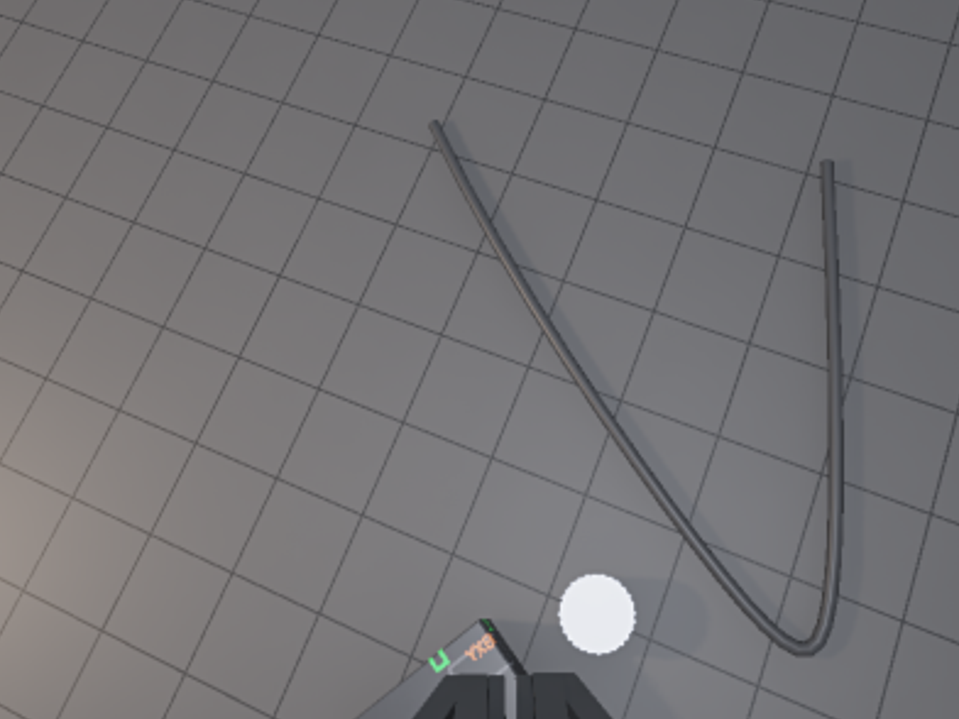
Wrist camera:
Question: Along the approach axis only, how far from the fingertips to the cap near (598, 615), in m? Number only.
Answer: 0.265

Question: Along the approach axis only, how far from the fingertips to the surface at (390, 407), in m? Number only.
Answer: 0.331

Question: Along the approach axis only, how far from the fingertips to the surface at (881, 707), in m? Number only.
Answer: 0.253

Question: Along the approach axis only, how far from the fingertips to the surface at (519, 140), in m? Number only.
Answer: 0.381

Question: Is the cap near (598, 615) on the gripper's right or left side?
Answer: right

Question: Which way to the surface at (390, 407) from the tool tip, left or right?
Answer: left

